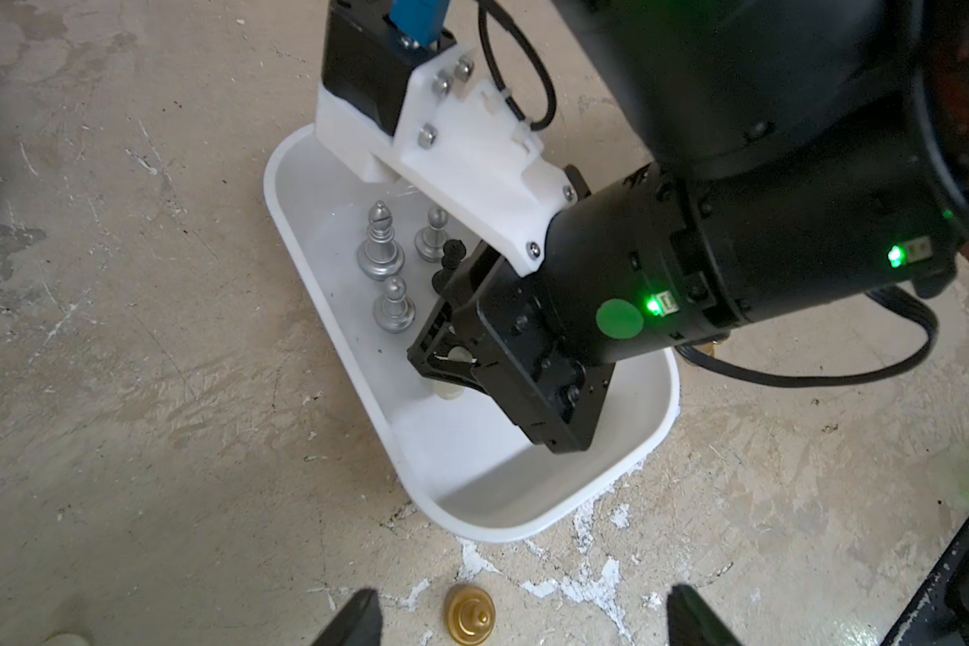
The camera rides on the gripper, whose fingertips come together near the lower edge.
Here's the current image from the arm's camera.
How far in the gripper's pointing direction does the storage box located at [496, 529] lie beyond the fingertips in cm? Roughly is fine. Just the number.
9
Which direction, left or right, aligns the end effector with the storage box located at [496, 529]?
left
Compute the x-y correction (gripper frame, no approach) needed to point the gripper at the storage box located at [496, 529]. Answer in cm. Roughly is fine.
1 left; 7 down
